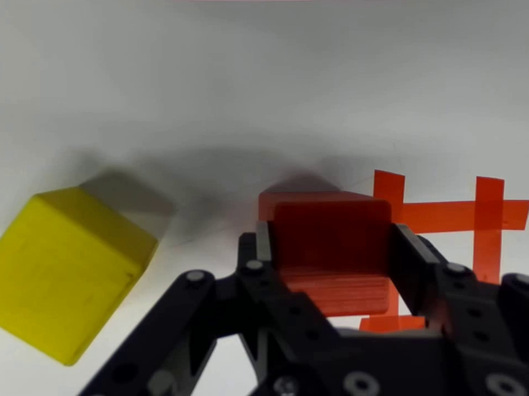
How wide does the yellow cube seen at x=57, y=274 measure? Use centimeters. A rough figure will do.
5 cm

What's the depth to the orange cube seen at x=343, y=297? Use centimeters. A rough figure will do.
16 cm

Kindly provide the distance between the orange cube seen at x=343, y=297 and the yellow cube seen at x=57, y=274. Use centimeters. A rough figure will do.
11 cm

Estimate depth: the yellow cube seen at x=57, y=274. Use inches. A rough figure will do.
6 in

